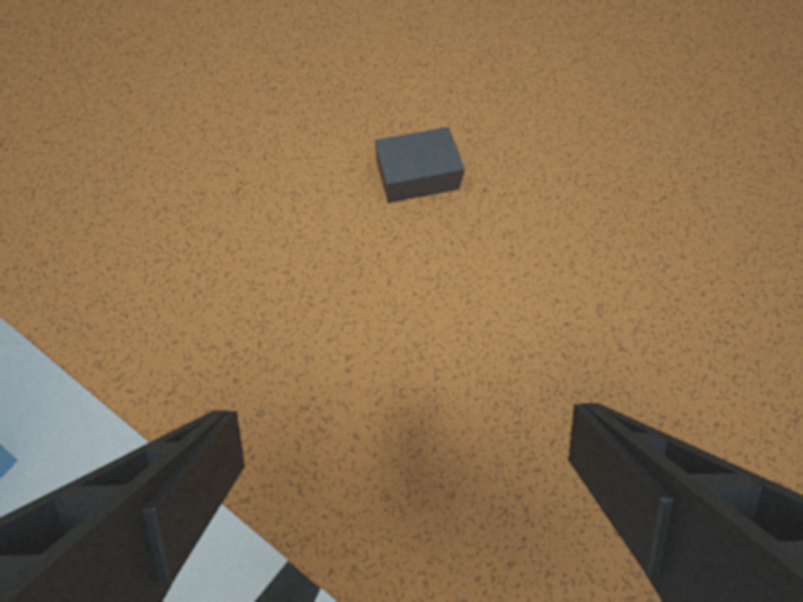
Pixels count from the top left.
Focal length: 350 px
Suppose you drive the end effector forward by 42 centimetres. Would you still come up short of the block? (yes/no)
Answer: no
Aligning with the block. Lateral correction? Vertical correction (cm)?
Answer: right: 1.2 centimetres; up: 9.4 centimetres
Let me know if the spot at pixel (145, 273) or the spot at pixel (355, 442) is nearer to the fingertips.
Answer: the spot at pixel (355, 442)
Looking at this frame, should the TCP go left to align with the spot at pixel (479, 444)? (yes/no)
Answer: no
